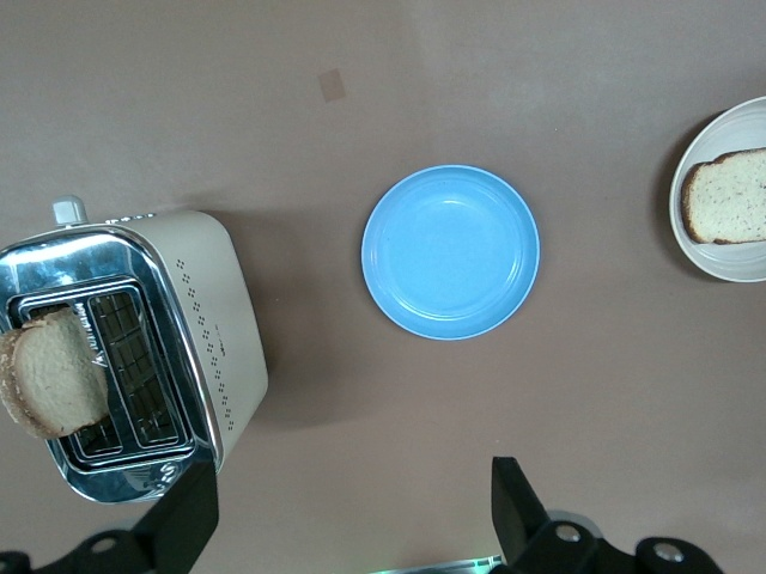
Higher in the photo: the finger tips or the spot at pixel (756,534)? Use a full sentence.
In the photo, the finger tips appear higher than the spot at pixel (756,534).
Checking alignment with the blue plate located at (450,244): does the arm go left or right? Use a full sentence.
With respect to the fingers, the blue plate located at (450,244) is located on the right.
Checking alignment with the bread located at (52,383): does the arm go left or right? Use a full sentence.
With respect to the fingers, the bread located at (52,383) is located on the left.
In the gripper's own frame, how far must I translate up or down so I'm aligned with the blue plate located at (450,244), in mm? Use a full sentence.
For the arm to point straight at the blue plate located at (450,244), its up/down shift in the gripper frame is 84 mm up.
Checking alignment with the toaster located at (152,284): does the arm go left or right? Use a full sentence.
With respect to the fingers, the toaster located at (152,284) is located on the left.
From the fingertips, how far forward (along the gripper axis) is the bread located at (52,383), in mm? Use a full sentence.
Projected onto the approach axis, the distance from the fingertips to the bread located at (52,383) comes to 203 mm.
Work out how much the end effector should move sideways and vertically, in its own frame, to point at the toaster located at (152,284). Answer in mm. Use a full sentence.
To line the gripper up with the toaster located at (152,284) in its own frame, it should move 178 mm left and 50 mm up.
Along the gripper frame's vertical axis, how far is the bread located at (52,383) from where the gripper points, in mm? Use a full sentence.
The gripper's vertical error to the bread located at (52,383), expressed in its own frame, is 29 mm down.
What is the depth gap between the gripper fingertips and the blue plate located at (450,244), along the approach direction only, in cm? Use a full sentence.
The fingertips would come level with the blue plate located at (450,244) after a forward move of 38.0 cm.
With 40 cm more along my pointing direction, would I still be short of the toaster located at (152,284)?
No
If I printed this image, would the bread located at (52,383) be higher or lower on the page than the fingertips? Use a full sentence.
The bread located at (52,383) is higher in the image.
